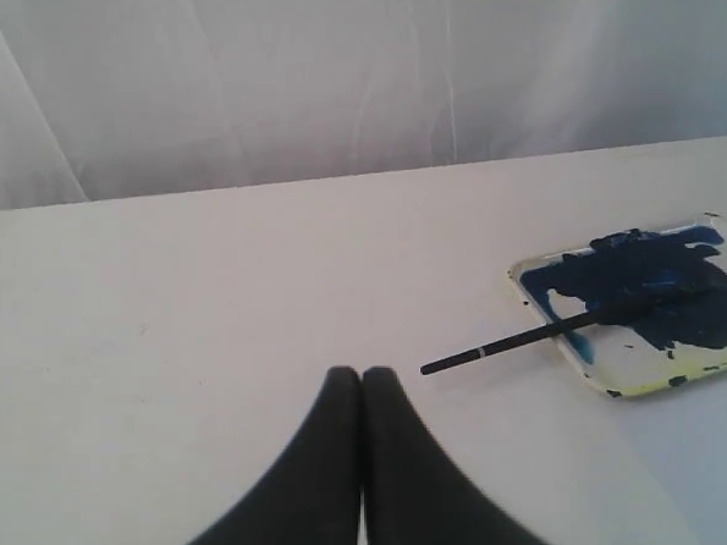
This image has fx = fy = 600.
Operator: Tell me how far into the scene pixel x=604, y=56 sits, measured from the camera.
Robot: 0.829 meters
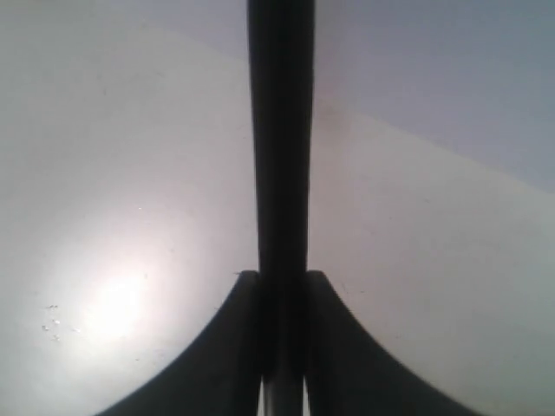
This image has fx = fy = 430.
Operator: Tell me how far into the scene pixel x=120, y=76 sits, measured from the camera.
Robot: 0.143 meters
